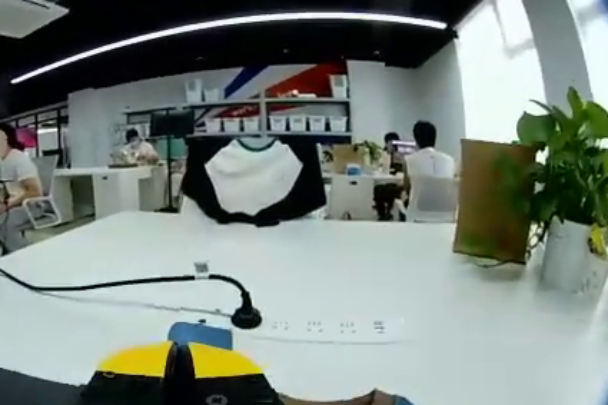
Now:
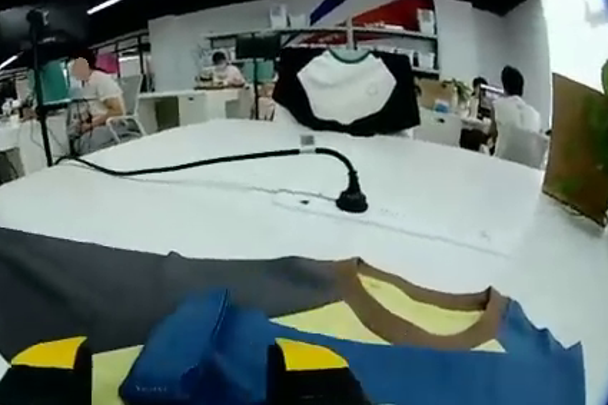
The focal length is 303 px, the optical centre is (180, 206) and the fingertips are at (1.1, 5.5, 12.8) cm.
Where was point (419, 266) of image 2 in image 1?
[307, 376]
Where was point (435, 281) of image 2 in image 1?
[320, 389]
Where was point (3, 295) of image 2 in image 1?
out of view
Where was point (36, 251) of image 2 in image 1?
out of view
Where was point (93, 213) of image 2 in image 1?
[13, 335]
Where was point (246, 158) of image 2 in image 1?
[147, 281]
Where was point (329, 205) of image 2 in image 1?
[225, 321]
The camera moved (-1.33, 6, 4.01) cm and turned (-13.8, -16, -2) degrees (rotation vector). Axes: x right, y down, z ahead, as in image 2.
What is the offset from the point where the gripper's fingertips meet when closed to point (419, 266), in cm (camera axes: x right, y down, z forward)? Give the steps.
Match in image 1: (307, 376)
Lens distortion: too large to triangulate
Depth by eye ≈ 18.4 cm
Right of the camera ≈ 19.4 cm
Down from the camera ≈ 4.9 cm
Offset = (right, down, depth) - fingertips = (19.4, 4.9, 18.4) - (1.1, 5.5, 12.8) = (18.3, -0.6, 5.6) cm
If I closed now, would that point be between the fingertips? no
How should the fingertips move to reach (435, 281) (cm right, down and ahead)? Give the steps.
Match in image 1: (320, 389)
Lens distortion: too large to triangulate
Depth by eye ≈ 16.4 cm
Right of the camera ≈ 19.5 cm
Down from the camera ≈ 5.8 cm
Offset = (right, down, depth) - fingertips = (19.5, 5.8, 16.4) - (1.1, 5.5, 12.8) = (18.4, 0.3, 3.6) cm
If I closed now, would that point be between the fingertips? no
